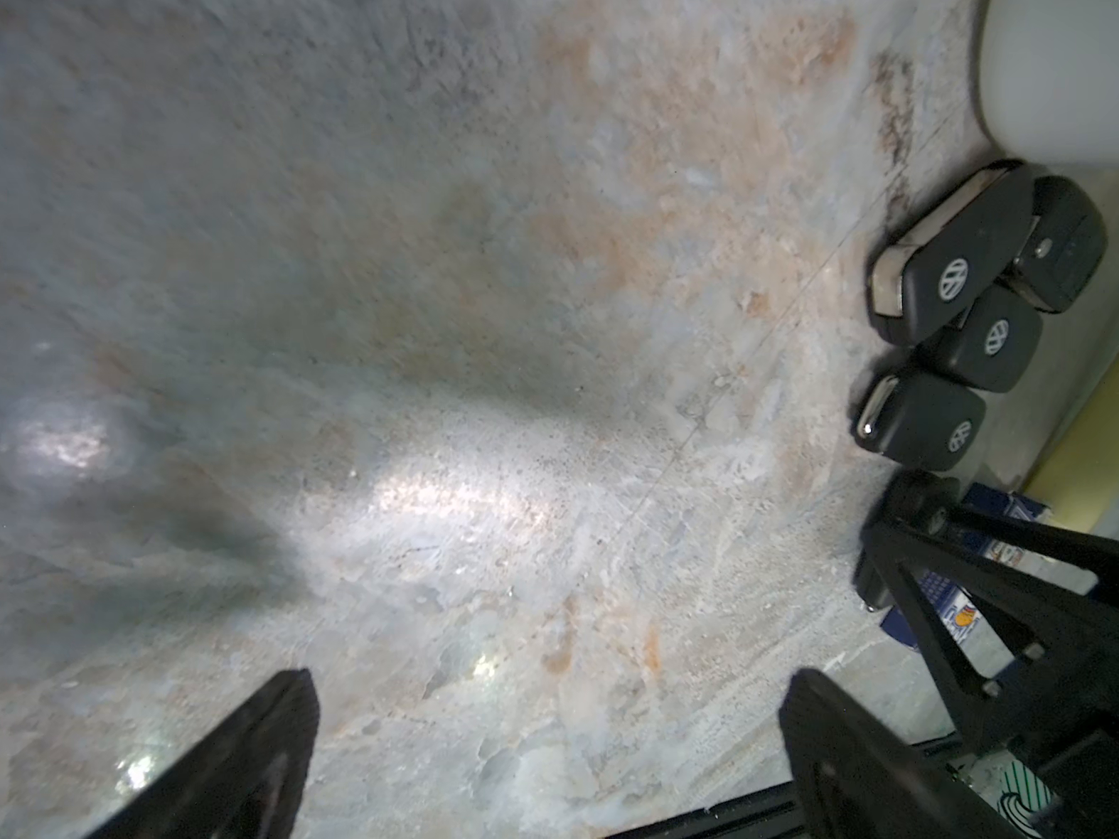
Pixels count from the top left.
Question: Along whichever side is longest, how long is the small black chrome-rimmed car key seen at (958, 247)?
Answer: 65 millimeters

